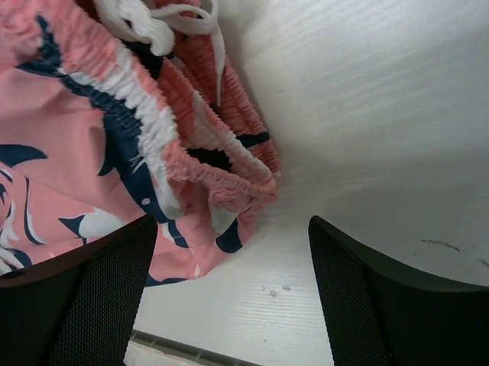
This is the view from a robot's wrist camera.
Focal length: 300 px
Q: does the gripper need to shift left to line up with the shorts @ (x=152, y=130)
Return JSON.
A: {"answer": true}
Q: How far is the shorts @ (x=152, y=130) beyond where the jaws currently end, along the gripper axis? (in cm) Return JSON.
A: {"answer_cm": 0.8}
